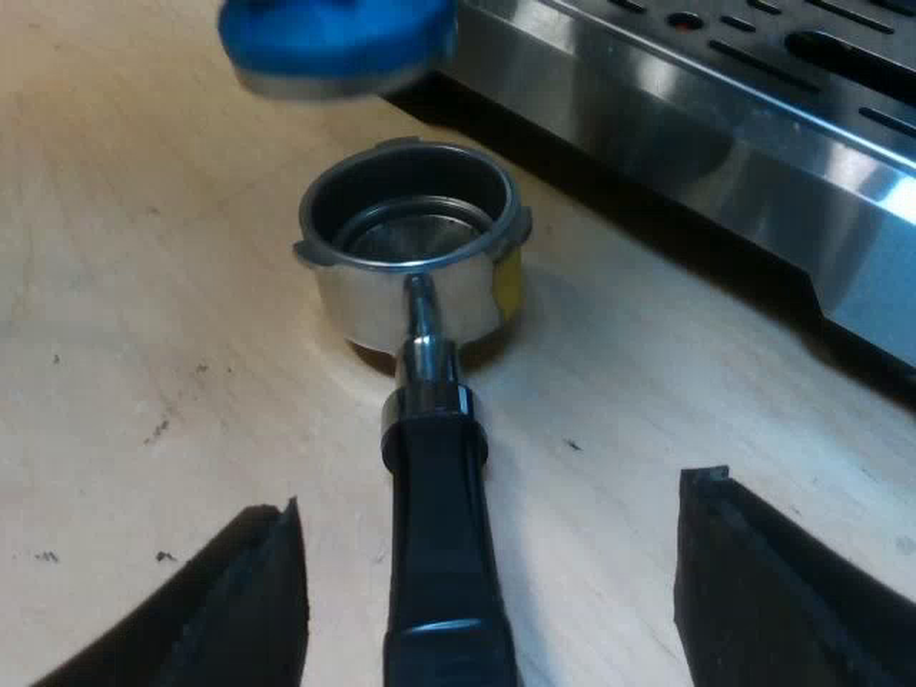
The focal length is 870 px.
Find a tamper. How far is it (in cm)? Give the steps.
Position in the image: (337, 43)
Endpoints: (223, 50), (452, 50)
Apparent span = 452 - 223 = 229 px
Physical span ≈ 4.7 cm
Depth = focal length × physical span / apparent span = 870 × 4.7 / 229 = 17.9 cm
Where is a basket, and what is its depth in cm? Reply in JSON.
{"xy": [408, 236], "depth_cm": 26.0}
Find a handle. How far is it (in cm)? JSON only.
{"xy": [444, 571], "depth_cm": 17.8}
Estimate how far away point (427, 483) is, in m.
0.194
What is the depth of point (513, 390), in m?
0.245
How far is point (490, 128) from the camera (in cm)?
32.7
